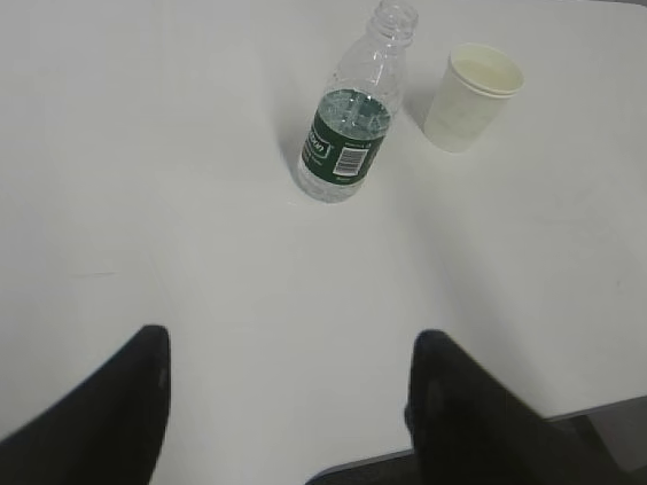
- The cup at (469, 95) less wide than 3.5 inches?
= Yes
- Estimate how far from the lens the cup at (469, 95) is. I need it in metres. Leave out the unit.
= 0.512
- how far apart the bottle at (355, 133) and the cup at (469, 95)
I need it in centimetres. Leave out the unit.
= 15.0
